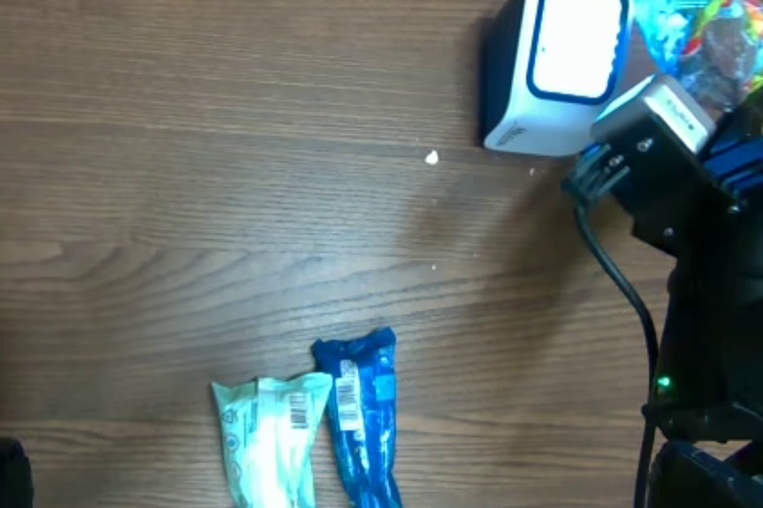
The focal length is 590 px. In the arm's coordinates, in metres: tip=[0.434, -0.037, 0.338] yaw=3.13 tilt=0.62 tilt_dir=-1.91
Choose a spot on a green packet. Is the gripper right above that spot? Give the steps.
Green packet: at (270, 409)
Spot straight below the gripper: (223, 368)
Error right in the picture: about 0.030 m
Error up in the picture: about -0.026 m
Picture right, in the arm's axes = (cos(yaw), sin(yaw)) = (cos(3.13), sin(3.13)) = (-1.000, 0.012)
Picture up, in the arm's axes = (-sin(yaw), cos(yaw)) = (-0.012, -1.000)
Move = error right * picture right + error up * picture up = 0.030 * (-1.000, 0.012) + (-0.026) * (-0.012, -1.000) = (-0.030, 0.026) m
Goal = tip + move = (0.434, -0.037) + (-0.030, 0.026) = (0.404, -0.011) m
Length of the move = sqrt((-0.030)^2 + 0.026^2) = 0.040 m
Lined up (within 0.02 m)? 0.040 >= 0.02, so no
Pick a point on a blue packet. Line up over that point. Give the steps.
Blue packet: at (355, 360)
Spot straight below the gripper: (223, 368)
Error right in the picture: about 0.092 m
Error up in the picture: about 0.007 m
Picture right, in the arm's axes = (cos(yaw), sin(yaw)) = (cos(3.13), sin(3.13)) = (-1.000, 0.012)
Picture up, in the arm's axes = (-sin(yaw), cos(yaw)) = (-0.012, -1.000)
Move = error right * picture right + error up * picture up = 0.092 * (-1.000, 0.012) + 0.007 * (-0.012, -1.000) = (-0.092, -0.006) m
Goal = tip + move = (0.434, -0.037) + (-0.092, -0.006) = (0.342, -0.043) m
Length of the move = sqrt((-0.092)^2 + (-0.006)^2) = 0.092 m
Lined up already (within 0.02 m)? 0.092 >= 0.02, so no
